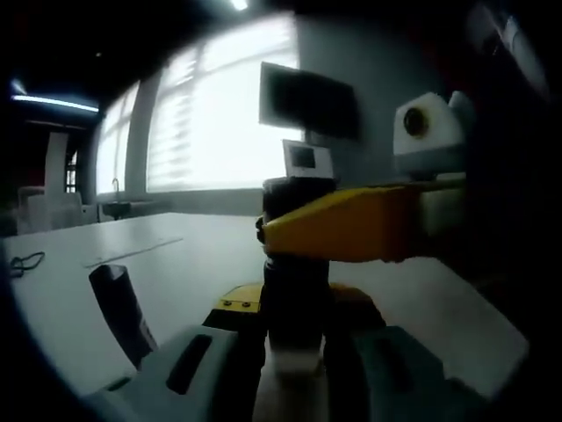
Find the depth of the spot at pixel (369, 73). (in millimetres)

About 992 millimetres.

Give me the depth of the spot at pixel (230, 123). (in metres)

Roughly 1.352 metres from the viewpoint.

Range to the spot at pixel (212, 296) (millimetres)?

It's about 203 millimetres away.

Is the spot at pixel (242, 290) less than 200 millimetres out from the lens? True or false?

True

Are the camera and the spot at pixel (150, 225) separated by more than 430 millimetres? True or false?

True

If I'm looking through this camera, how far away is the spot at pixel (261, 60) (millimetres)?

Around 1239 millimetres.

